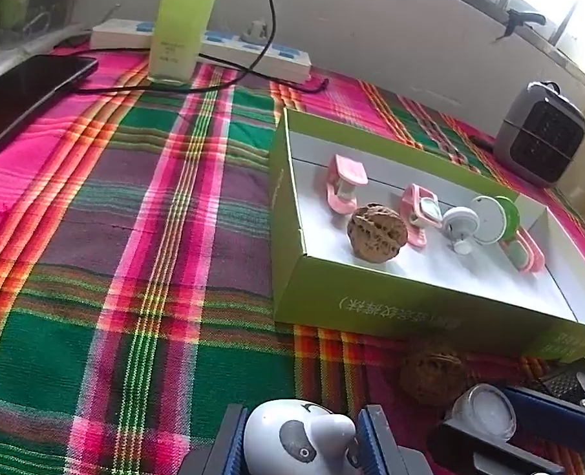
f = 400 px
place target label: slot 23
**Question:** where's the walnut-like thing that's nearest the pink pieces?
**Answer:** inside the open green box

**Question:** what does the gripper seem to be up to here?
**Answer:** It seems to be moving small items into or out of the open box.

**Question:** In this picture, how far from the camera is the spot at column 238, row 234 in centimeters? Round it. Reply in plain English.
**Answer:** I'd say 19 cm.

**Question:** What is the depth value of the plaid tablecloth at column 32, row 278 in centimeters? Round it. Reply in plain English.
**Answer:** Approximately 14 cm.

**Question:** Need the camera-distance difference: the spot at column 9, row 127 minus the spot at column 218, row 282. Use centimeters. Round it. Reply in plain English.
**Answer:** 4 cm farther.

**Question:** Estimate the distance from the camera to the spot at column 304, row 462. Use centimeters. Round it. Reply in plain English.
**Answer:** About 9 cm from the camera.

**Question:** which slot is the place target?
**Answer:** The place target is slot 23.

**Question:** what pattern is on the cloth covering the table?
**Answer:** multicoloured plaid

